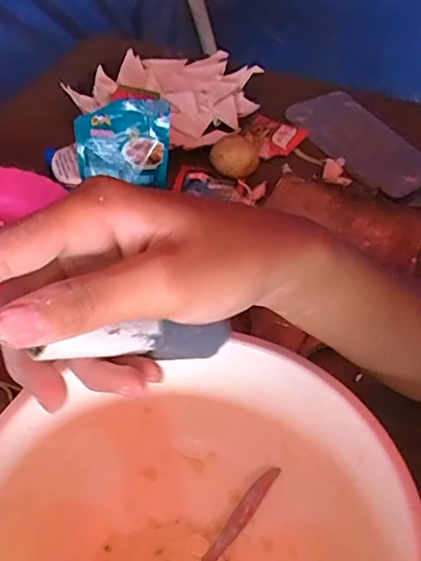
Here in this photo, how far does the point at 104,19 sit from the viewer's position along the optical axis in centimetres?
122.8

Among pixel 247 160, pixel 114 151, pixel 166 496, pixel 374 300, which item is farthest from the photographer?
pixel 247 160

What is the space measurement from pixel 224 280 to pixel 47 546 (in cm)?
24.5

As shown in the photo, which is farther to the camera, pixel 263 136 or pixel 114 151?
pixel 263 136

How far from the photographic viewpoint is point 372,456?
0.309 m

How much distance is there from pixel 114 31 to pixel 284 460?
1146 mm

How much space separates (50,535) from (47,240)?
0.237 m

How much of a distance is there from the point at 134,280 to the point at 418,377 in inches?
9.87

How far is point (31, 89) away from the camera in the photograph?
2.436ft

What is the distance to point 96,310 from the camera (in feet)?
0.617

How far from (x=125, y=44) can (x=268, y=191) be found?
336 mm

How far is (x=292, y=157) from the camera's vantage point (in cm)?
67.4

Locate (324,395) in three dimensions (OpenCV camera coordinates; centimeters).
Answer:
(7.2, 7.3, 33.4)

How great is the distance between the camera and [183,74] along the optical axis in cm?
73.9

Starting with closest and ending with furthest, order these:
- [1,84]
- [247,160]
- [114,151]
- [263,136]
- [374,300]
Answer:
[374,300] < [114,151] < [247,160] < [263,136] < [1,84]

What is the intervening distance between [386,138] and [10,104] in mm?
506

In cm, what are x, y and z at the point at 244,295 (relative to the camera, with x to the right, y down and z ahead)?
(1.3, 0.6, 20.8)

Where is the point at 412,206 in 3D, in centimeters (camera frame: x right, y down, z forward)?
(22.2, -8.0, 60.9)

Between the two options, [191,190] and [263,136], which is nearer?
[191,190]

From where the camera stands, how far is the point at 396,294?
304mm

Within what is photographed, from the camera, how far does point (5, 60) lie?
99.1 cm

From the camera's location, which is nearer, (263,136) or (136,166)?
(136,166)

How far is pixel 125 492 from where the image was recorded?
0.369 meters
